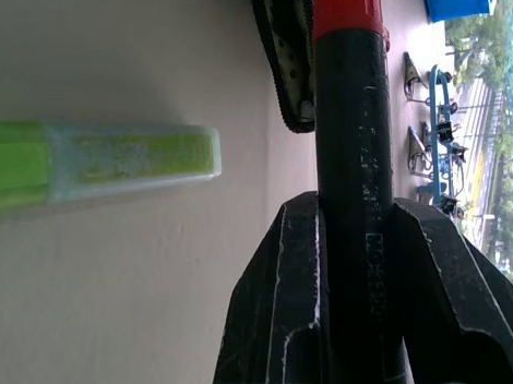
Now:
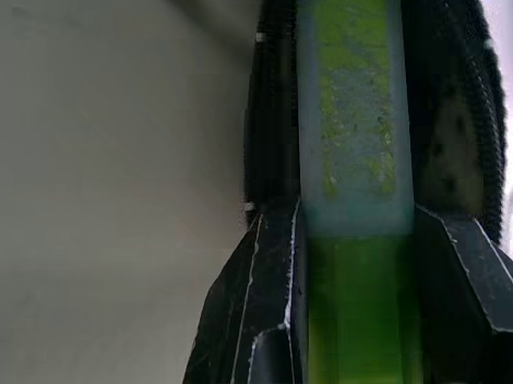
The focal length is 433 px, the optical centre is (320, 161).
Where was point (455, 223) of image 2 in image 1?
on the gripper
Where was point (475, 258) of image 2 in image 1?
on the gripper
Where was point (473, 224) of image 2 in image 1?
on the gripper
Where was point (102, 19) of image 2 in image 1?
out of view
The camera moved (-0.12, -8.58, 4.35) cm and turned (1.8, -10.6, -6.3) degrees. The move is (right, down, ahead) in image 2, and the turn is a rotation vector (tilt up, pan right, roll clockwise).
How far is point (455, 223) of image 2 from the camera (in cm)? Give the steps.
Same point in image 1: it moves with the camera, so can't triangulate
Depth ≈ 7.7 cm
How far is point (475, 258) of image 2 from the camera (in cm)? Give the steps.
Same point in image 1: it moves with the camera, so can't triangulate
Depth ≈ 6.8 cm
